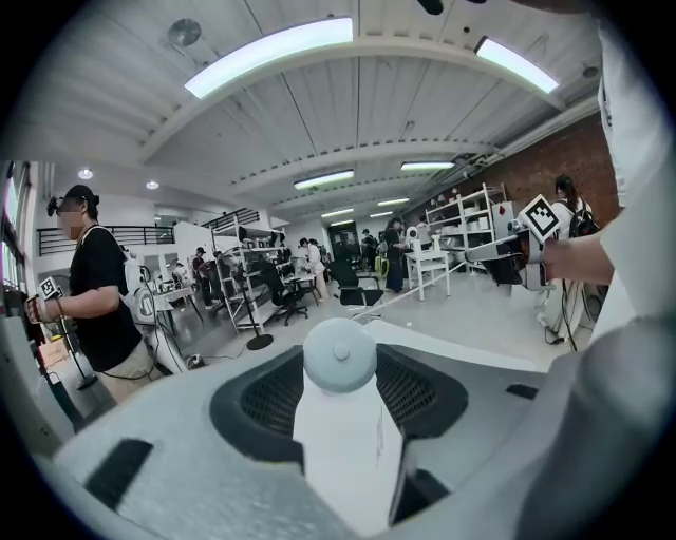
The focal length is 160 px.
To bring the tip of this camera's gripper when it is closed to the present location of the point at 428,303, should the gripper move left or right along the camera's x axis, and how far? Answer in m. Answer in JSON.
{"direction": "right", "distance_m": 1.559}

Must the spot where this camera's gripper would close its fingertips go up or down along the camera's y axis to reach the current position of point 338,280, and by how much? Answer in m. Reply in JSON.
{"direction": "down", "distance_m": 0.105}

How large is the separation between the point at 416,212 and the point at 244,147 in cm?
543.8

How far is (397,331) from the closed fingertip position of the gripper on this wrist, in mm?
665

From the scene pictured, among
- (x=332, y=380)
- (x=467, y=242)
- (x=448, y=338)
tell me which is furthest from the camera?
(x=467, y=242)

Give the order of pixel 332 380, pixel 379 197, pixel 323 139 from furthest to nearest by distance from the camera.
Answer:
pixel 379 197
pixel 323 139
pixel 332 380

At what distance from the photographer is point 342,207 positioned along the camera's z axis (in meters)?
5.18

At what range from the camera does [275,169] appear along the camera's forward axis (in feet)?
8.72

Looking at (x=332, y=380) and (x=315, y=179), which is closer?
(x=332, y=380)

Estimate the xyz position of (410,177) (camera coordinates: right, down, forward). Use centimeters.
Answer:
(224.1, -278.0, 425.0)

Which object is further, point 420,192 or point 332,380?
point 420,192

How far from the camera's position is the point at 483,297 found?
206.7 cm

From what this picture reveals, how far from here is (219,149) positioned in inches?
64.83

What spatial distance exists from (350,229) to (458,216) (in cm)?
334.0

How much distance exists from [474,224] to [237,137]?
5.08 meters

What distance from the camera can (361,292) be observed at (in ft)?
6.38

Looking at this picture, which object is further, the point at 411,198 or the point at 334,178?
the point at 411,198

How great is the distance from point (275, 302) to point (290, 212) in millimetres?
3484

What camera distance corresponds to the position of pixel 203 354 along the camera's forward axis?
1836 mm

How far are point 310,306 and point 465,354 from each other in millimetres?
3330

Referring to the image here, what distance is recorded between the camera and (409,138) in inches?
89.80

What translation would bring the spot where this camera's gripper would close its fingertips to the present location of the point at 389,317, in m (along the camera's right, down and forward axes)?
(0.793, 0.715, 2.216)

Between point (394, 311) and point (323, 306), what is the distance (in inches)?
59.84

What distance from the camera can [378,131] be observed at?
6.739 ft

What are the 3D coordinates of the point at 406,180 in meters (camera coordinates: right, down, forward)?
(2.093, -2.659, 4.268)

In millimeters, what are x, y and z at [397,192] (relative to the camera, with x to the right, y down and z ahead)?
(2064, -2591, 4949)

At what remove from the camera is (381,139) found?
2.30 meters
